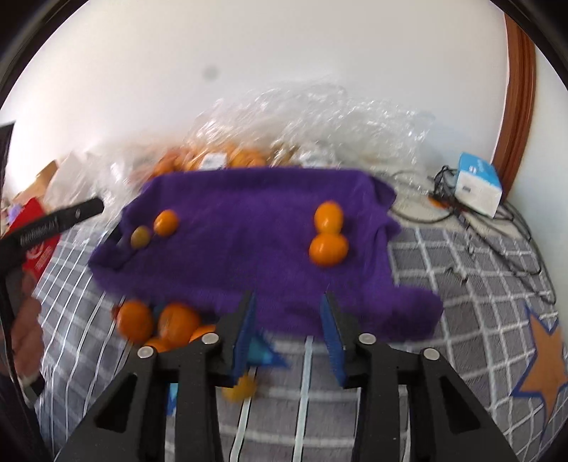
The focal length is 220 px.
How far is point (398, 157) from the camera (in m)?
0.320
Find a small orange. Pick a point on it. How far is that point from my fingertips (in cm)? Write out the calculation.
Where the fingertips would meet: pixel (289, 302), depth: about 12.9 cm
Small orange: pixel (328, 249), depth: about 19.6 cm
Ahead = object depth - fingertip depth = 19.6 - 12.9 = 6.7 cm
Right of the fingertips: about 3.6 cm
Down from the fingertips: about -3.0 cm
Distance = sqrt(ahead^2 + right^2 + down^2) = sqrt(6.7^2 + 3.6^2 + (-3.0)^2) = 8.2 cm
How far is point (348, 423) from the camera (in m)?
0.112
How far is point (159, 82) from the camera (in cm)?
32.5
